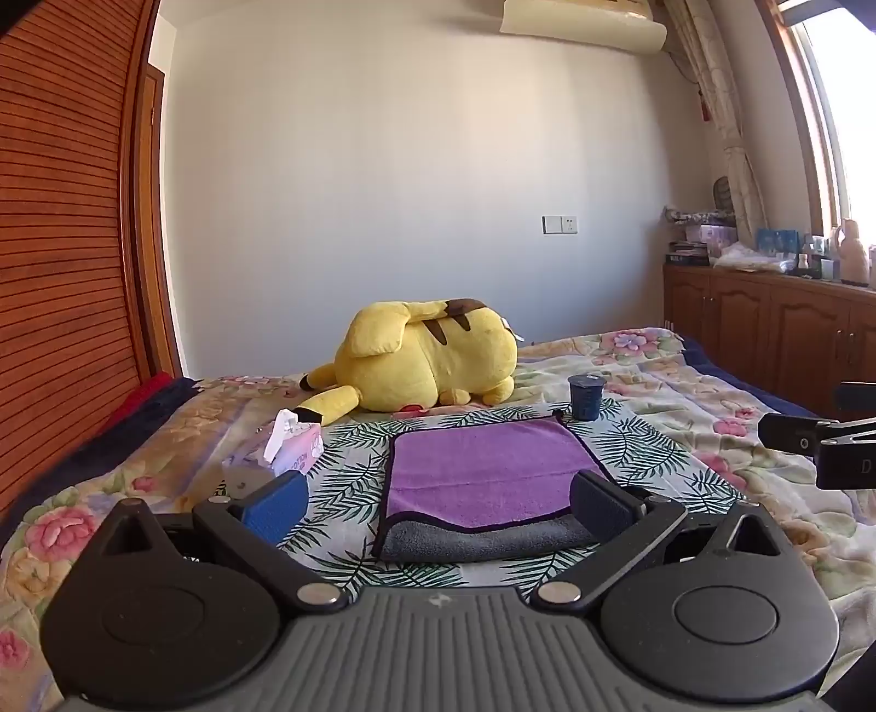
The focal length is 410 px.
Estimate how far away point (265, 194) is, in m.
1.573
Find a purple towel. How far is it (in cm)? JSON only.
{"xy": [454, 485], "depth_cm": 48.6}
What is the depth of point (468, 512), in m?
0.429
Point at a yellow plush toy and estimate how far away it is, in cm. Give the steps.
Position in the image: (403, 354)
Opposite edges: (398, 301), (410, 405)
Size in the image = sqrt((410 - 398)^2 + (405 - 301)^2) = 105 px
Actual size ≈ 20.9 cm
Distance from the camera = focal length * actual size / size in the image = 410 * 20.9 / 105 = 81.6 cm
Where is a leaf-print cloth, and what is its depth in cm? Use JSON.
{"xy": [658, 434], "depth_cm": 56.8}
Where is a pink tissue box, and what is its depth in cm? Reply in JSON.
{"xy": [716, 236], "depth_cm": 146.6}
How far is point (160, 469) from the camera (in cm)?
53.6
